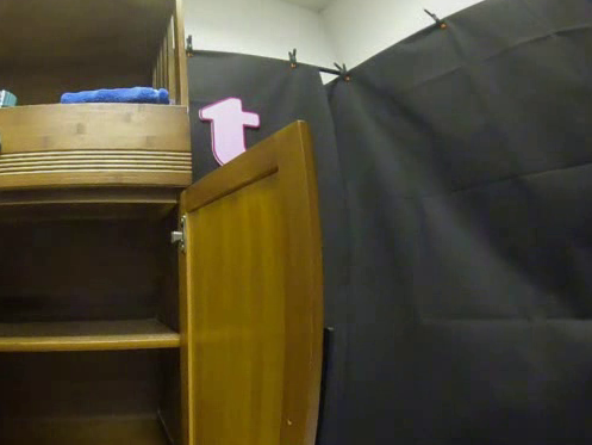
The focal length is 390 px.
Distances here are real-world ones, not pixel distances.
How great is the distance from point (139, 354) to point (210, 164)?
2.154 ft

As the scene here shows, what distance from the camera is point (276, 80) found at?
1358mm

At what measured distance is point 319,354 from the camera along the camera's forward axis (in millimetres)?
261

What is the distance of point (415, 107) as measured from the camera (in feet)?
3.993

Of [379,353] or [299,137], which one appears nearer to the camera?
[299,137]

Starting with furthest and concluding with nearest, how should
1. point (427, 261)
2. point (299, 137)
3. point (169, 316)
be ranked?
point (427, 261) > point (169, 316) > point (299, 137)

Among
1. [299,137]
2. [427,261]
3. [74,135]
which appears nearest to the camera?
[299,137]

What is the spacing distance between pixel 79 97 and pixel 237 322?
472mm

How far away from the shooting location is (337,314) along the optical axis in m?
1.217

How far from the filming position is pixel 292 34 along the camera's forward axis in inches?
59.72

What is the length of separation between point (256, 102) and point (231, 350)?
1.093m

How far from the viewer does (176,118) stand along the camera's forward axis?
0.543 m

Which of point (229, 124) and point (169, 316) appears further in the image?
point (229, 124)

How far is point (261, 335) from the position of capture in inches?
13.03

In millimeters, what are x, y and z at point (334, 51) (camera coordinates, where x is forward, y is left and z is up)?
(1603, -244, 893)

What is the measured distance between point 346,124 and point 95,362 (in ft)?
4.136

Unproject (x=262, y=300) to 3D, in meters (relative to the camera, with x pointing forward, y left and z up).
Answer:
(0.336, 0.029, -0.079)

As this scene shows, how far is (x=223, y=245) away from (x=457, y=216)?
856mm

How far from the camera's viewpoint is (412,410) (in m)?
0.993

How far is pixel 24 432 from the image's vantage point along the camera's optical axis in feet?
1.749

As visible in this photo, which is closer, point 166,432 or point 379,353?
point 166,432

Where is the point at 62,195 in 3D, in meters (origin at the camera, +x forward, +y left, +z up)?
(0.443, 0.307, 0.056)

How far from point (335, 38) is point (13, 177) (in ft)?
5.594
